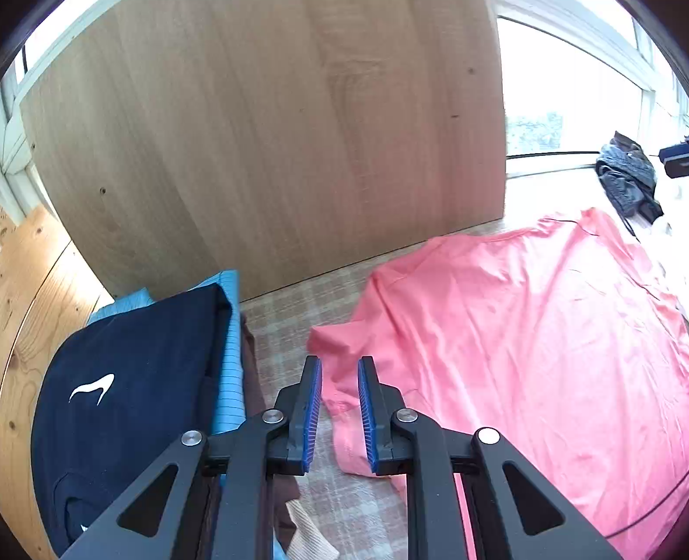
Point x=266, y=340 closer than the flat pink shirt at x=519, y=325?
No.
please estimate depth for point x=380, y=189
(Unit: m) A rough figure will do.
0.23 metres.
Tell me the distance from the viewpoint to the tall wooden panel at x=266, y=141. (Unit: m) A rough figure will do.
0.18 metres.
